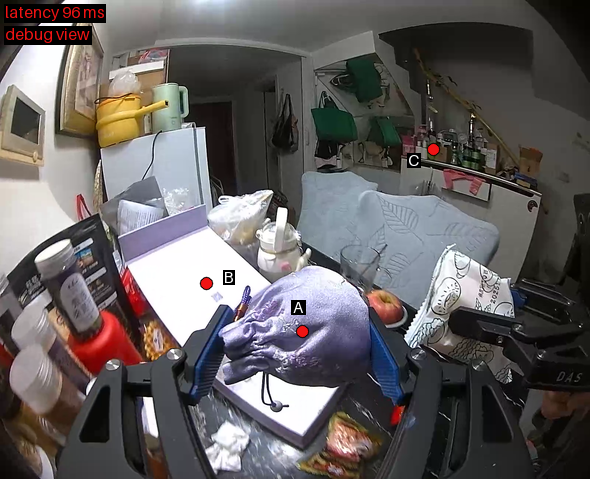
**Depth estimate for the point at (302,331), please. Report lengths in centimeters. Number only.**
8.3

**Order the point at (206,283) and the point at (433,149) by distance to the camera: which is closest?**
point at (206,283)

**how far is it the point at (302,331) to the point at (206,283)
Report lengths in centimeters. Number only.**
36.6

